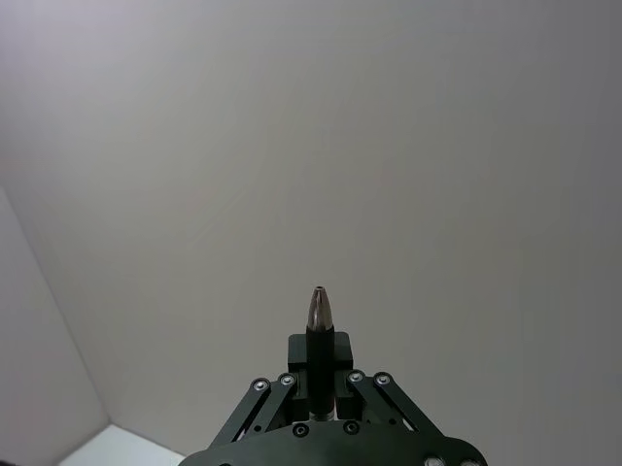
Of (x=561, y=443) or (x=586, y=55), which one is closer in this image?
(x=586, y=55)

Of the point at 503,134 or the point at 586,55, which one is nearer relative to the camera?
the point at 586,55

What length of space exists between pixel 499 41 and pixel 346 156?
0.388ft

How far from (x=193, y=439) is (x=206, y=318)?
0.272 metres

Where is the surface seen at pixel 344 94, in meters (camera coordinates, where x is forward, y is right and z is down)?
(0.265, 0.025, -0.096)

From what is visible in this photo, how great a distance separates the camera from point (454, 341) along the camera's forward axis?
291 millimetres

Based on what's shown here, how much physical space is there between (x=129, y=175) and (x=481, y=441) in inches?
17.58

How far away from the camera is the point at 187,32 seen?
320 mm

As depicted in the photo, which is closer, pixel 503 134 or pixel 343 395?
pixel 343 395

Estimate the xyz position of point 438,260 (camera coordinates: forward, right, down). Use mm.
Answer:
(274, 94, 20)

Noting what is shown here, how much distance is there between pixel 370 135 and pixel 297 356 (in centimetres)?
17.1

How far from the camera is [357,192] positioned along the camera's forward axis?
289 millimetres

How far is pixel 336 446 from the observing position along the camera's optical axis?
10.3 cm

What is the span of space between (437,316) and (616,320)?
108 millimetres

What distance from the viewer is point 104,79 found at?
40.5cm

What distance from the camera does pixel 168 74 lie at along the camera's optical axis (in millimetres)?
352

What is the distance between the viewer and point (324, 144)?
0.948 feet

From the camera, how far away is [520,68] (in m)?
0.203

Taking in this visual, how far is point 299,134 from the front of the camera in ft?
0.979

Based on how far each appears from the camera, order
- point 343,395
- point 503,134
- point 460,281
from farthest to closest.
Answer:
point 460,281 > point 503,134 > point 343,395

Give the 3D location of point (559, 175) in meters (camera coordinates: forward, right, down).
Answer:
(0.213, 0.141, -0.033)

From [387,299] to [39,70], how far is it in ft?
1.609

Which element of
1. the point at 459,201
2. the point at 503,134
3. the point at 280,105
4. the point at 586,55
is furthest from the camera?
the point at 280,105
